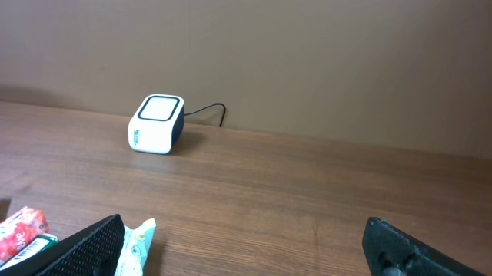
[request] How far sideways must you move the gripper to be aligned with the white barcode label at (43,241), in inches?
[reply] left 8 inches
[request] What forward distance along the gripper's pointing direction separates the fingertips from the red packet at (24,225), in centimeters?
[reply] approximately 12 centimeters
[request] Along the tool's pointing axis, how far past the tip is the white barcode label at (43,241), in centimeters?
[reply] approximately 12 centimeters
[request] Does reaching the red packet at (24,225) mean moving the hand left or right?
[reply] left
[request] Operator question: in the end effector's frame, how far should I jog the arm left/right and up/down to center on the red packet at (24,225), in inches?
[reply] left 9 inches / down 5 inches
